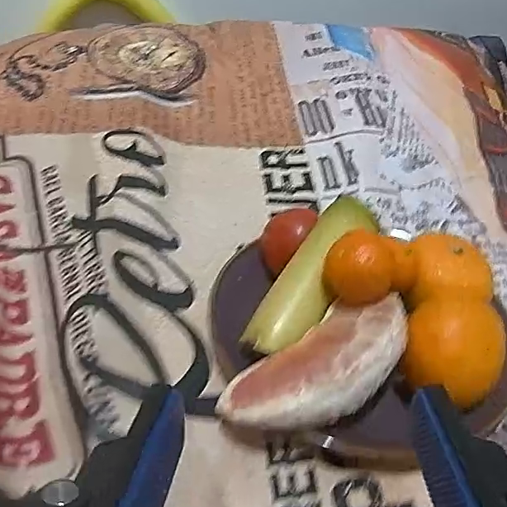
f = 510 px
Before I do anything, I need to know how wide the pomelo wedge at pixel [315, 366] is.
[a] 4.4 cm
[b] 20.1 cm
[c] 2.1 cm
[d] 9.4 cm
[a] 4.4 cm
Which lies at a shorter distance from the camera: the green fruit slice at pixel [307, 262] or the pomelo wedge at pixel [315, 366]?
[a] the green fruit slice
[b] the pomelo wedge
[b] the pomelo wedge
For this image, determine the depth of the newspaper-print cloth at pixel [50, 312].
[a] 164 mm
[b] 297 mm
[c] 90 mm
[b] 297 mm
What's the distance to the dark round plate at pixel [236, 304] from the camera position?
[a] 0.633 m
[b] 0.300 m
[b] 0.300 m
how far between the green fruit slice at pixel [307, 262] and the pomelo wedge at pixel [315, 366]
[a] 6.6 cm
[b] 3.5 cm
[a] 6.6 cm
